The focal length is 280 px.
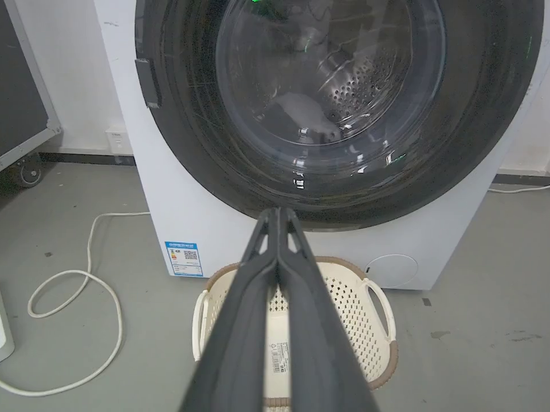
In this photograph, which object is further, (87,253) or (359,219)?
(87,253)

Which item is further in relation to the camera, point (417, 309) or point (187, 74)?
point (417, 309)

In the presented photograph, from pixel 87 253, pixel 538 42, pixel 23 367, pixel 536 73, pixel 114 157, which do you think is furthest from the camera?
pixel 114 157

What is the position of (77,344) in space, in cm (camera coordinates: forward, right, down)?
(56.6, -40.3, 28.3)

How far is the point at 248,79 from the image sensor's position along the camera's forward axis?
1.355 ft

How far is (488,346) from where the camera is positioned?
0.561 m

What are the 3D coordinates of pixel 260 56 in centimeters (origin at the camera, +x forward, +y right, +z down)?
(39.6, -2.2, -21.6)

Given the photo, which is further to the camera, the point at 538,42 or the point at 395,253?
the point at 395,253

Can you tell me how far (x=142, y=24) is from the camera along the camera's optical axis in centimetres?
32.6

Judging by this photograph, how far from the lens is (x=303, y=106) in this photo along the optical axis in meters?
0.444

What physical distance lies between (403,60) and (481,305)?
59.5 centimetres

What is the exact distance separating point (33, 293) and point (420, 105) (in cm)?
90.7

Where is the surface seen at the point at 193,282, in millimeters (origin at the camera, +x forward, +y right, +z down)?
(683, -197, 187)

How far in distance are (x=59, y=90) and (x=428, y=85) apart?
118.9 centimetres

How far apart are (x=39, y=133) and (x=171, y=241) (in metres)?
0.804

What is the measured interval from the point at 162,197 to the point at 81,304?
0.355 meters

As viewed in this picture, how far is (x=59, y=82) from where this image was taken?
38.06 inches

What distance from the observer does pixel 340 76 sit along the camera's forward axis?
415mm

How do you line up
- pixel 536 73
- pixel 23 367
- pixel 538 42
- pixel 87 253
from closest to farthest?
1. pixel 538 42
2. pixel 536 73
3. pixel 23 367
4. pixel 87 253

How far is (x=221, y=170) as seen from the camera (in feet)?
1.428

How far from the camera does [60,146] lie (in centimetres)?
112.1

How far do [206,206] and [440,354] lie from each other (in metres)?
0.551

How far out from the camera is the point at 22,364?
0.532 m
